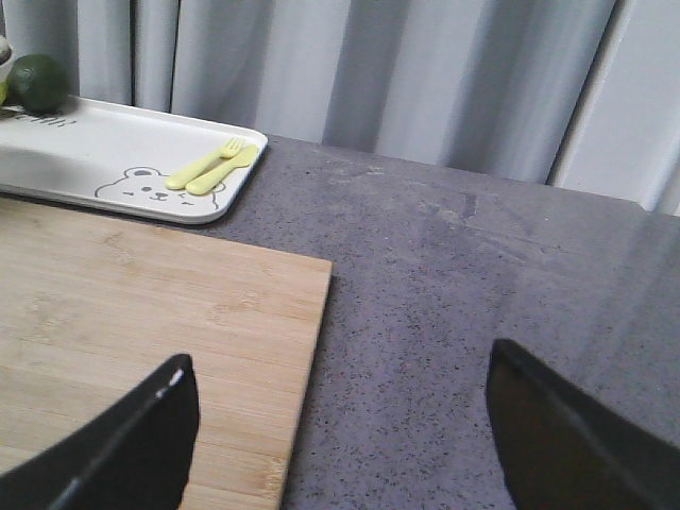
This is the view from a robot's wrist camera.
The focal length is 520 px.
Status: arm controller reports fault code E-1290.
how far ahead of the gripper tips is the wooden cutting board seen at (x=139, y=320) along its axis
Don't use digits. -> twenty centimetres
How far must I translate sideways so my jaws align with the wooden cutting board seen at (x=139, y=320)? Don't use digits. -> left thirteen centimetres
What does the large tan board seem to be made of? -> It seems to be made of wood, possibly bamboo.
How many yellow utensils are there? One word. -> Two
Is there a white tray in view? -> Yes, at the upper left.
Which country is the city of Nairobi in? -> Kenya
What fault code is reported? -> E-1290
